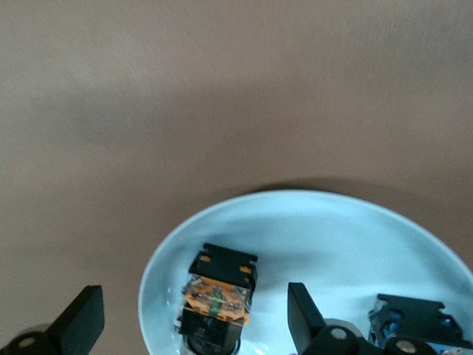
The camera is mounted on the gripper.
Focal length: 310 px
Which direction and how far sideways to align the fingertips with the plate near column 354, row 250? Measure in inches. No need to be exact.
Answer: Right by 3 in
